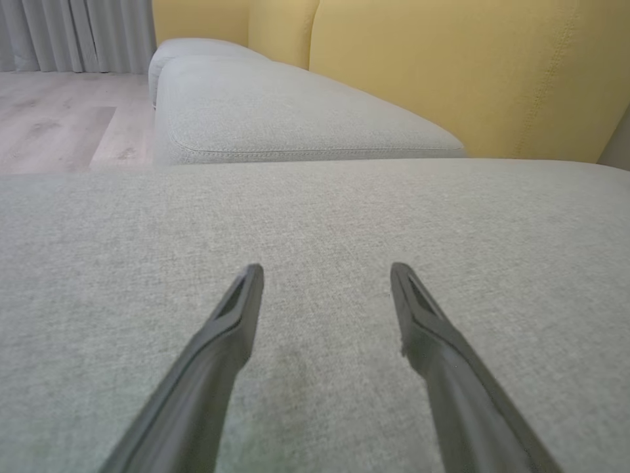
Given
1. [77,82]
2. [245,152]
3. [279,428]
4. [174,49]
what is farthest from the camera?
[77,82]

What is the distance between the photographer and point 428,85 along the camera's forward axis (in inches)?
29.88

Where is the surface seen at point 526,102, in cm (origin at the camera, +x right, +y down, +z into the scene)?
(38.0, -24.1, 56.0)

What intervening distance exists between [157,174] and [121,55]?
3.503 meters

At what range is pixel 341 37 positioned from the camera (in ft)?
3.759

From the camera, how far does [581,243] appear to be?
192mm

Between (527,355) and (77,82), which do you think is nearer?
(527,355)

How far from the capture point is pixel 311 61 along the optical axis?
140.2 cm

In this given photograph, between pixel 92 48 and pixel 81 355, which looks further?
pixel 92 48

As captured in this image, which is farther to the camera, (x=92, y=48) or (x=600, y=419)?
(x=92, y=48)

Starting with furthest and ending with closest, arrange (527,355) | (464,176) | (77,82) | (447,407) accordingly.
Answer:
1. (77,82)
2. (464,176)
3. (527,355)
4. (447,407)

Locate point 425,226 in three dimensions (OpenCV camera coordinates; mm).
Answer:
(67, -6, 191)

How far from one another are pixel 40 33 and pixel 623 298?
386.0 cm

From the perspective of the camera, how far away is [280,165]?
0.928ft

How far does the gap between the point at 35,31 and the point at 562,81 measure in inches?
145.59

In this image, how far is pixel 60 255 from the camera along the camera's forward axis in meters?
0.145

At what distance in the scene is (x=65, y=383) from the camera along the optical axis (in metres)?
0.094

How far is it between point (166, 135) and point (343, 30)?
89.9cm

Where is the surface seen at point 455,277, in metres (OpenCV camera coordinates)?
(0.067, 0.020, 0.150)

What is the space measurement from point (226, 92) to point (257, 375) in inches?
24.40

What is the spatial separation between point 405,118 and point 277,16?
1478mm

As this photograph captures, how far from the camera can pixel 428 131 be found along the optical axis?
60.4cm

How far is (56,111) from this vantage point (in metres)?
1.737
